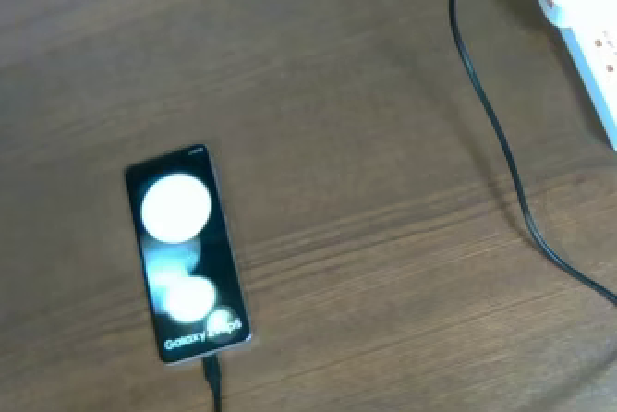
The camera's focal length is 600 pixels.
Q1. Let me know whether the phone near (180, 220) exceeds 160 mm in width. Write 1 for yes and 0 for no.
A1. 0

Q2. Checking: how far is the phone near (180, 220) from the white adapter near (593, 0)? Tell me briefly.
A2. About 351 mm, straight-line.

Q3. In this picture, how far from the camera is the white adapter near (593, 0)? Answer in a sentence.
A3. It's about 434 mm away.

